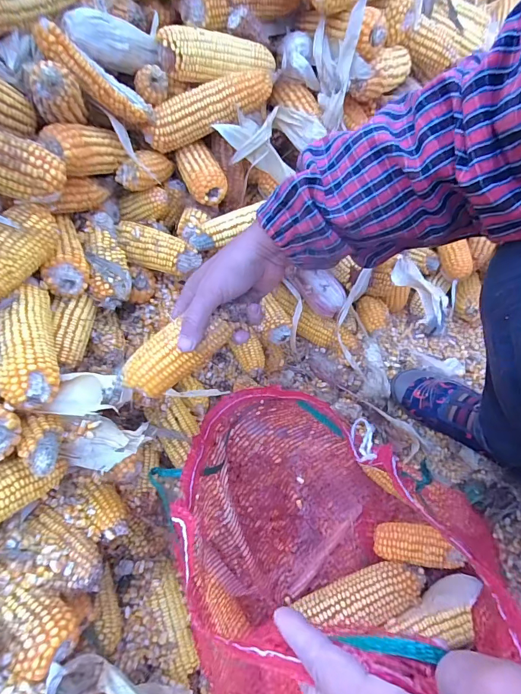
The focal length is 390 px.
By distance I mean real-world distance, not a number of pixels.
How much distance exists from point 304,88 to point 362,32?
0.09 meters

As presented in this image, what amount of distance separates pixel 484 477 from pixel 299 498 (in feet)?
0.87

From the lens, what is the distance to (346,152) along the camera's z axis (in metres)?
0.31

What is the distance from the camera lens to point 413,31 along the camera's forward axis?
1.676 feet

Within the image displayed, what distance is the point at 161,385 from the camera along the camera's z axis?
36.1 cm

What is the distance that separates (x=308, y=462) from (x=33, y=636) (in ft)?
1.21

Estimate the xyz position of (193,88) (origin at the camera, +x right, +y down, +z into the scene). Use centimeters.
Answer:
(-8.1, -31.5, 47.5)

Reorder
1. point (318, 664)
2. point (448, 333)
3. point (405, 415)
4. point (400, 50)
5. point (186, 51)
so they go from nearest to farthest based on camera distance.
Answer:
point (318, 664)
point (186, 51)
point (400, 50)
point (405, 415)
point (448, 333)

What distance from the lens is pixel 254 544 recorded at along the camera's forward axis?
50.3 centimetres

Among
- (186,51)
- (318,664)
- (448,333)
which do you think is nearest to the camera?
(318,664)

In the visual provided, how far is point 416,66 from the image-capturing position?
1.838 ft

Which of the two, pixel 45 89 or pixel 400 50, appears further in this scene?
pixel 400 50

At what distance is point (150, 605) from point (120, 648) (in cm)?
4.8

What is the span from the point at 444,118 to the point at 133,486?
0.49 meters

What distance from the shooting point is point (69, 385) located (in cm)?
36.4

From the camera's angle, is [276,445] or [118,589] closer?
[118,589]

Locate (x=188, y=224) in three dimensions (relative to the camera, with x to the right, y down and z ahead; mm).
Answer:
(-93, -159, 505)

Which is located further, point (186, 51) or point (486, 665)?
point (186, 51)

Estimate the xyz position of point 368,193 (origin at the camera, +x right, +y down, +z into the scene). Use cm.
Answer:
(8.4, -11.9, 30.3)

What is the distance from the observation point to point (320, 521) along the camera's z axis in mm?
537

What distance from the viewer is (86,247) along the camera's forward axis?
0.46 metres

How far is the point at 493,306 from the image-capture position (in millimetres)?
296

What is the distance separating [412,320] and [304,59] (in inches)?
16.93
